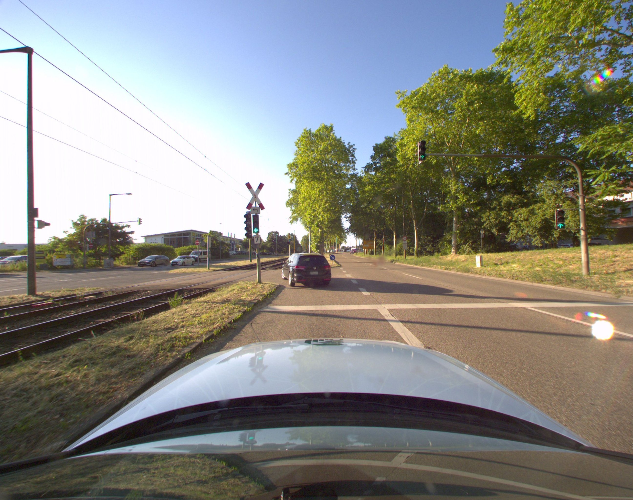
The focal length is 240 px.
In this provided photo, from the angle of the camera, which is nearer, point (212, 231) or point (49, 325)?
point (49, 325)

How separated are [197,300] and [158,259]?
34.3 metres

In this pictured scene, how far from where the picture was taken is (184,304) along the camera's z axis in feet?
23.4

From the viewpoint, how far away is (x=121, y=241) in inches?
1344

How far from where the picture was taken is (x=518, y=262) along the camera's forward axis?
14.7 meters

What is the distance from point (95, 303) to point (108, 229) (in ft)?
107

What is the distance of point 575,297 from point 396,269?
12.7m

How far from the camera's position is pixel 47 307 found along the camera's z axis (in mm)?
7889

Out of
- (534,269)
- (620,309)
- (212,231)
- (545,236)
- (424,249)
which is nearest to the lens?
(620,309)

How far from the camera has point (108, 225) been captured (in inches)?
1286

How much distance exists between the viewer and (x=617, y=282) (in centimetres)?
843

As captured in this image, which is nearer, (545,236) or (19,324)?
(19,324)

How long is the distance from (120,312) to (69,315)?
1232 millimetres

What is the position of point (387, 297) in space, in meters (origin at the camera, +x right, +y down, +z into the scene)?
(2.20, 1.57, 7.78)

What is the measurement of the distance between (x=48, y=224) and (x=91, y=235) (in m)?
25.8

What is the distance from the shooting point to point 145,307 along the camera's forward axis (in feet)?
24.8

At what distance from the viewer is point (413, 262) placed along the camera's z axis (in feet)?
83.1

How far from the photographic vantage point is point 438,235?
46251 mm

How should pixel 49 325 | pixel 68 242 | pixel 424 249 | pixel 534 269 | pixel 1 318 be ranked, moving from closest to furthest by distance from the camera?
pixel 49 325
pixel 1 318
pixel 534 269
pixel 68 242
pixel 424 249

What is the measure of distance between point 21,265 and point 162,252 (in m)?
19.2

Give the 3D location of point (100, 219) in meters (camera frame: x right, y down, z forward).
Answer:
(-30.25, -3.96, 32.53)

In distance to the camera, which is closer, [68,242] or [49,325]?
[49,325]

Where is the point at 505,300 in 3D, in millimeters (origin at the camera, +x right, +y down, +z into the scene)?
(5582, 1533, 7147)
